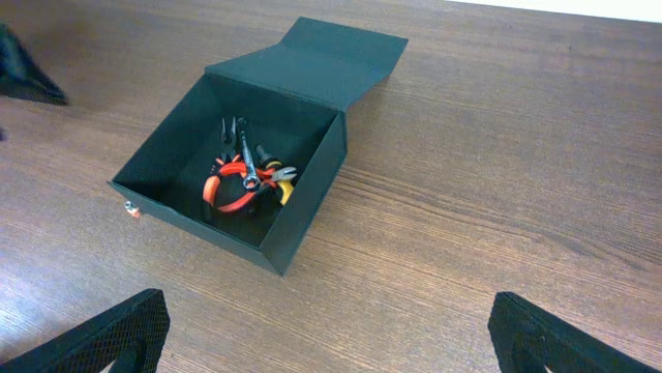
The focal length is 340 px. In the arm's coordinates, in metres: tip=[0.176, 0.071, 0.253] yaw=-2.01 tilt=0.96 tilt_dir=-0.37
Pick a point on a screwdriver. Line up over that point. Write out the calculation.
Screwdriver: at (270, 162)
Spot straight below the gripper: (353, 360)
Gap right in the picture ≈ -0.097 m
Gap up in the picture ≈ 0.220 m
Picture right, in the arm's axes = (cos(yaw), sin(yaw)) = (cos(-2.01), sin(-2.01)) = (-0.425, -0.905)
Picture up, in the arm's axes = (-sin(yaw), cos(yaw)) = (0.905, -0.425)
Move = gap right × picture right + gap up × picture up = -0.097 × (-0.425, -0.905) + 0.220 × (0.905, -0.425) = (0.240, -0.006) m
Target = tip + move = (0.176, 0.071) + (0.240, -0.006) = (0.416, 0.065) m
Length of the move = √(0.240² + (-0.006)²) = 0.240 m
Lined up already (within 0.02 m)? 0.240 ≥ 0.02, so no
